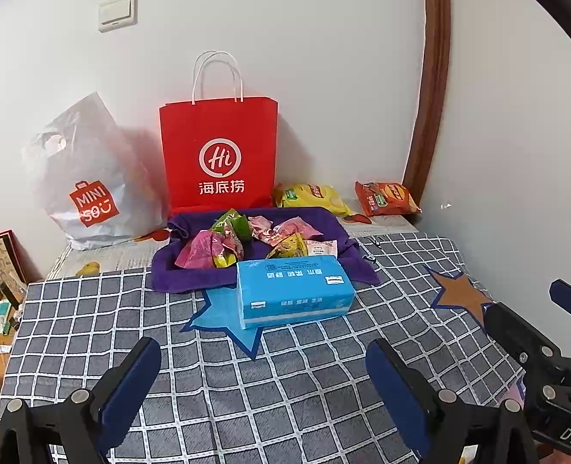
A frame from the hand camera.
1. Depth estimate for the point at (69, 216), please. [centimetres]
41.8 centimetres
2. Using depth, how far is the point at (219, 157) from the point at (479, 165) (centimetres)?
62.7 centimetres
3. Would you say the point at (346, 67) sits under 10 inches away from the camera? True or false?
False
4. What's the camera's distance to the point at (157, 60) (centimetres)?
43.6 centimetres
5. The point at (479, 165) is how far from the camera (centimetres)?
52.9 centimetres
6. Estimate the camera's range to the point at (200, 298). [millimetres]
382 millimetres
